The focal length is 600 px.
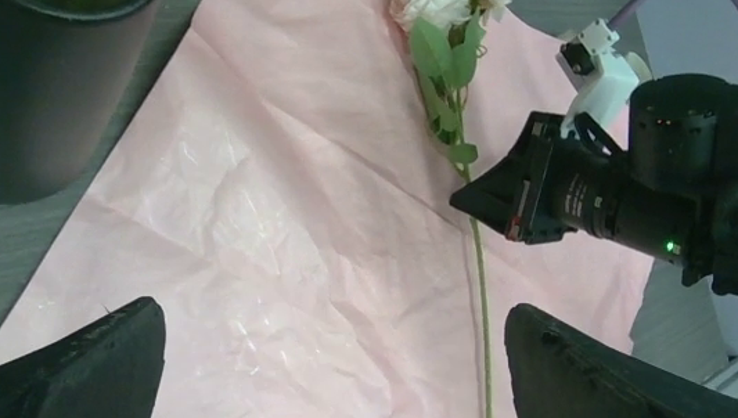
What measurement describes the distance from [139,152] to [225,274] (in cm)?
10.0

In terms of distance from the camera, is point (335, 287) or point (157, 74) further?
point (335, 287)

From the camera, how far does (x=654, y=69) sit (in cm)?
82.2

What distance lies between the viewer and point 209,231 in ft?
1.339

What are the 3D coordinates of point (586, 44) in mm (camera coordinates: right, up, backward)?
(153, 115, -432)

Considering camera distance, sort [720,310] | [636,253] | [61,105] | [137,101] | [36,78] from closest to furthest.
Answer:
[36,78] < [61,105] < [137,101] < [636,253] < [720,310]

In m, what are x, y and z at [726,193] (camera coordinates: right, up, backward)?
(0.206, 0.009, -0.354)

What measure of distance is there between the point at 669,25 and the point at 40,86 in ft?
2.616

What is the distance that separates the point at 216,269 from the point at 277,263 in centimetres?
4.6

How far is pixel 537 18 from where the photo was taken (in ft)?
2.230

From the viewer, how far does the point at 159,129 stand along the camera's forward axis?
39.5 cm

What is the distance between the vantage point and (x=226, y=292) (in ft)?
1.341

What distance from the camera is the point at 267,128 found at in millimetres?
449

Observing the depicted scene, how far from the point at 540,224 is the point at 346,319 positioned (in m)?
0.164

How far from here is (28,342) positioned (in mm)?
333

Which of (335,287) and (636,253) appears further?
(636,253)

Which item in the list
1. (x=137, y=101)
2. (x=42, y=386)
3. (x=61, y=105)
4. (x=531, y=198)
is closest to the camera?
(x=42, y=386)

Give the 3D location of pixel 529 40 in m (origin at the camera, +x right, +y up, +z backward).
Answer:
(0.172, 0.180, -0.657)

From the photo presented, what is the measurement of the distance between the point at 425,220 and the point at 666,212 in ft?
0.649

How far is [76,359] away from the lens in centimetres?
9.6

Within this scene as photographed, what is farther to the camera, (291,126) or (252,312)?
(291,126)

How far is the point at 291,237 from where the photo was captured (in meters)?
0.442

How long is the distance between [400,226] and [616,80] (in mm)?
197
